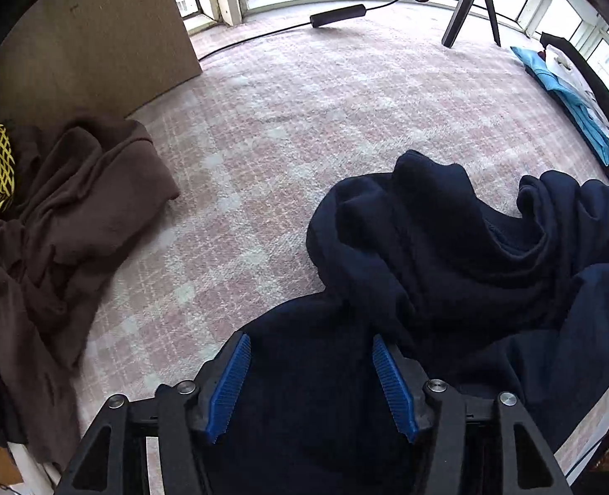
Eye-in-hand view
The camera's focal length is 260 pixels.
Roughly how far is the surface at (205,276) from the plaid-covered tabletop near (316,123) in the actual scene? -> 117 millimeters.
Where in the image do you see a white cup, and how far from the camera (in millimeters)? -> Not found.
